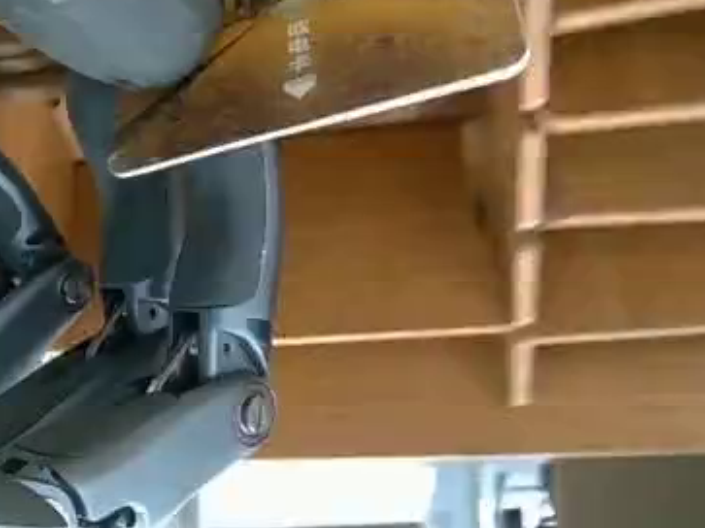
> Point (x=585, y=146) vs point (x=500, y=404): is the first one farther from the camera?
no
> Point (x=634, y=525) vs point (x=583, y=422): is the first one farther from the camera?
yes
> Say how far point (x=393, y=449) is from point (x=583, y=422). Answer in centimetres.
around 4 cm
